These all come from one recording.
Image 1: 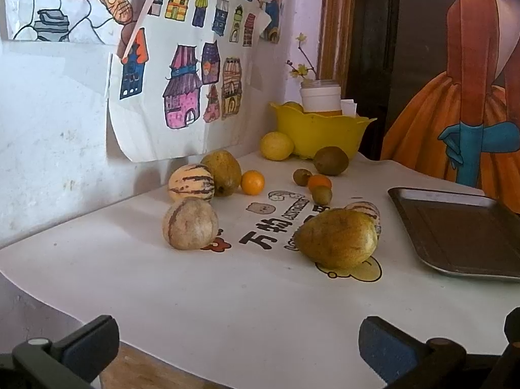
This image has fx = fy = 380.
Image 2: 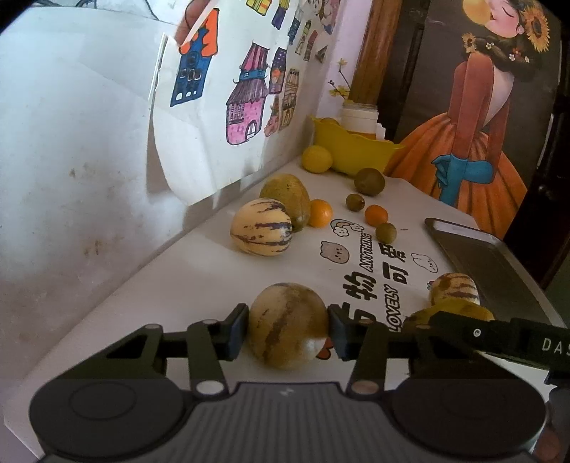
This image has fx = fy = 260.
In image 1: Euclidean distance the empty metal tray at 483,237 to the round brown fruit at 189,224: 38 cm
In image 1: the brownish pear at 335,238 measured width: 5 cm
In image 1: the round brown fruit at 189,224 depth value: 31 cm
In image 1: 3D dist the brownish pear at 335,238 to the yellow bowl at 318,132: 43 cm
